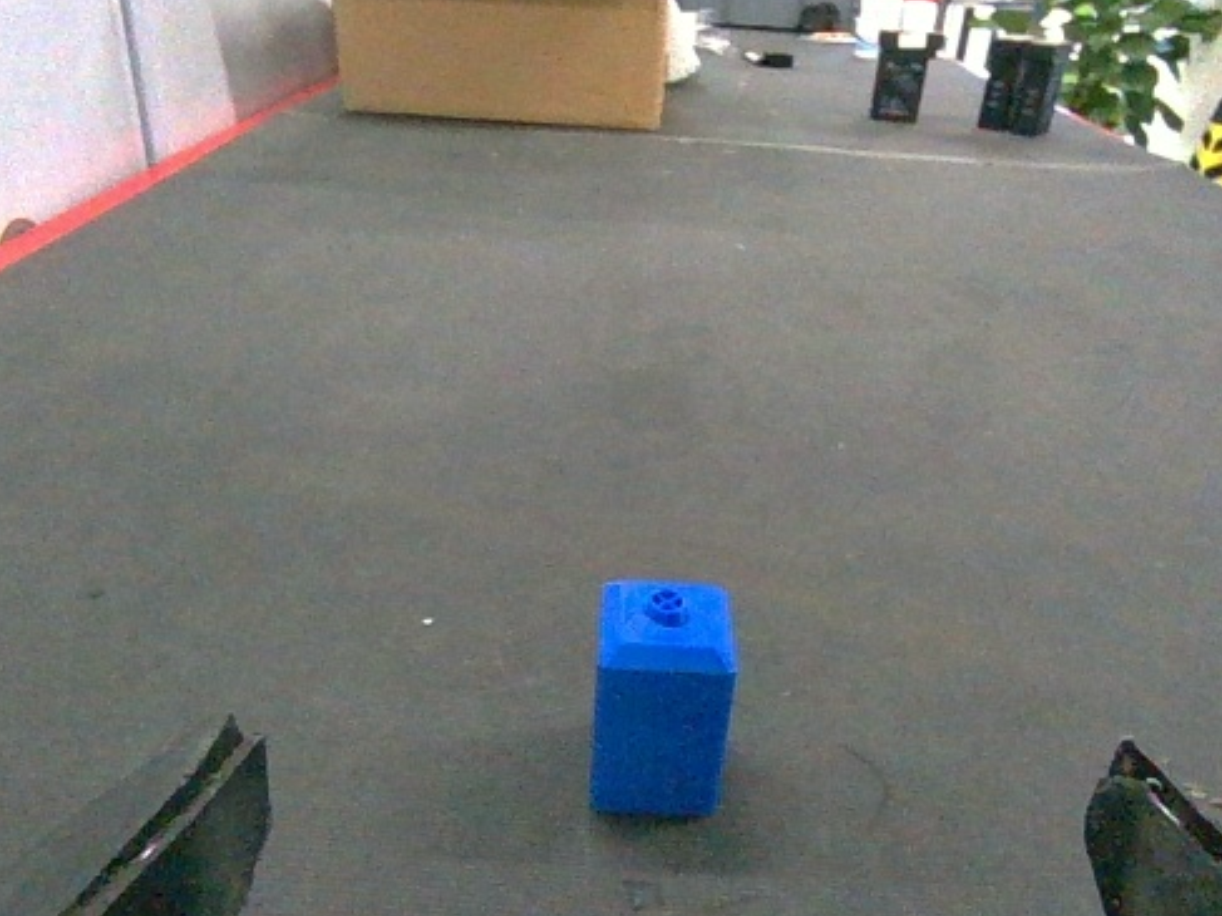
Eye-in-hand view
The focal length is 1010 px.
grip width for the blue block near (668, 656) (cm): 4.4
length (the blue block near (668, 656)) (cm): 8.1
